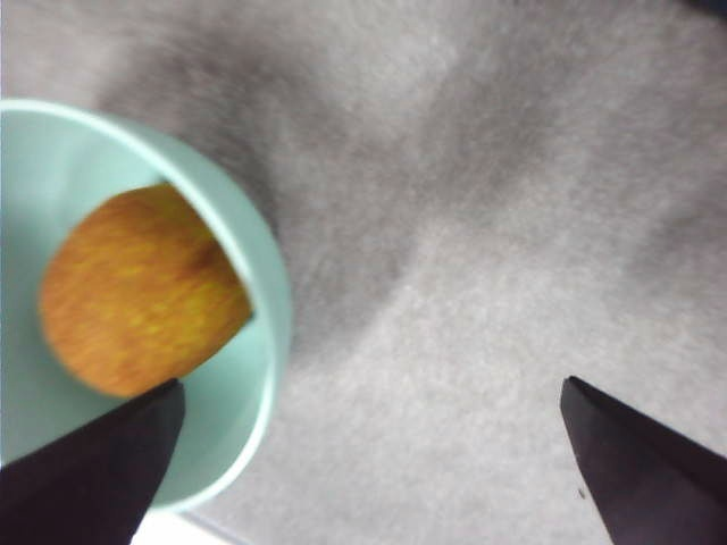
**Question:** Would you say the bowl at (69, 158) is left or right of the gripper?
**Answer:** From what I can see, left.

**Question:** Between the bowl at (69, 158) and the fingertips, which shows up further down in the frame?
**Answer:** The fingertips are further down in the frame.

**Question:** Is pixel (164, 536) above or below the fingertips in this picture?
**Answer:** Pixel (164, 536) appears below the fingertips in the picture.

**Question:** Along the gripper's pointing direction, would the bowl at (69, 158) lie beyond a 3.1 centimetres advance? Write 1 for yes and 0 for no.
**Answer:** 1

